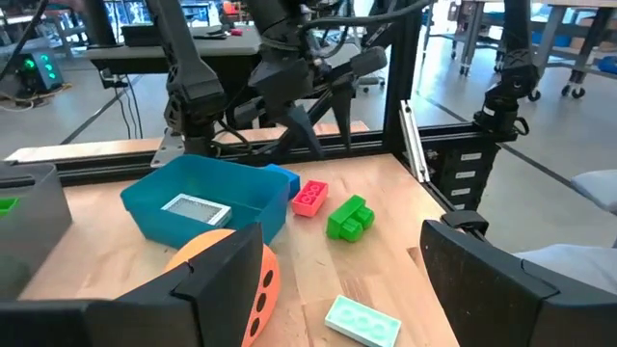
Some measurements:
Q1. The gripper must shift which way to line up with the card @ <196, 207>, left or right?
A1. left

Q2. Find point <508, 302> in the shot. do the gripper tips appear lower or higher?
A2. Higher.

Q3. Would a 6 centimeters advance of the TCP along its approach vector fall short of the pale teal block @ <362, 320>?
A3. Yes.

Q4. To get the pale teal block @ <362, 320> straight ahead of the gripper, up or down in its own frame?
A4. down

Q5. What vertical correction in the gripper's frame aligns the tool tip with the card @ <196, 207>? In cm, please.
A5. down 12.4

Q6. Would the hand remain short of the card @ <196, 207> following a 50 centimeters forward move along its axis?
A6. No.

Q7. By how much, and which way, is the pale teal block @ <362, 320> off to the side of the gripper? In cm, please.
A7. right 3.7

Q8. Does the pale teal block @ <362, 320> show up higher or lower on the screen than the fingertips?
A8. Lower.

